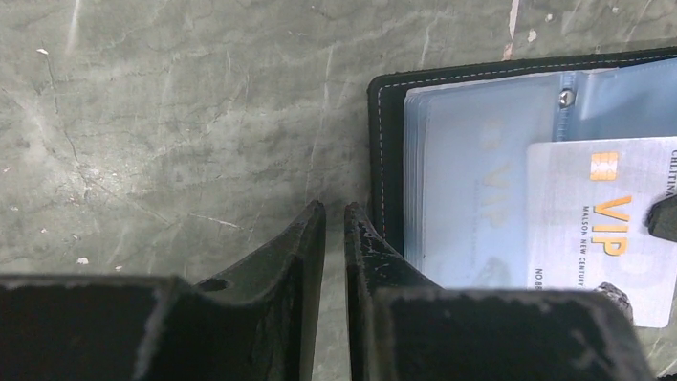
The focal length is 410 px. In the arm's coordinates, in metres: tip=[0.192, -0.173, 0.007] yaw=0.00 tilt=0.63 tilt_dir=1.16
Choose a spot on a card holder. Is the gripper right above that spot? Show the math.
Card holder: at (643, 94)
Where the gripper would land: (331, 203)
Offset right in the picture ≈ 0.123 m
Offset up in the picture ≈ 0.038 m
Picture right, in the arm's axes = (cos(yaw), sin(yaw)) = (cos(0.00), sin(0.00)) = (1.000, 0.000)
Picture up, in the arm's axes = (-sin(yaw), cos(yaw)) = (0.000, 1.000)
Move = offset right × picture right + offset up × picture up = 0.123 × (1.000, 0.000) + 0.038 × (0.000, 1.000) = (0.123, 0.038) m
New position = tip + move = (0.192, -0.173) + (0.123, 0.038) = (0.315, -0.135) m
Length of the move = √(0.123² + 0.038²) = 0.129 m
Lined up (within 0.02 m)? 0.129 ≥ 0.02, so no
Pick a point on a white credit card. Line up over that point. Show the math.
White credit card: at (598, 181)
Where the gripper would land: (331, 203)
Offset right in the picture ≈ 0.097 m
Offset up in the picture ≈ 0.008 m
Picture right, in the arm's axes = (cos(yaw), sin(yaw)) = (cos(0.00), sin(0.00)) = (1.000, 0.000)
Picture up, in the arm's axes = (-sin(yaw), cos(yaw)) = (0.000, 1.000)
Move = offset right × picture right + offset up × picture up = 0.097 × (1.000, 0.000) + 0.008 × (0.000, 1.000) = (0.097, 0.008) m
New position = tip + move = (0.192, -0.173) + (0.097, 0.008) = (0.289, -0.165) m
Length of the move = √(0.097² + 0.008²) = 0.097 m
Lined up already (within 0.02 m)? 0.097 ≥ 0.02, so no
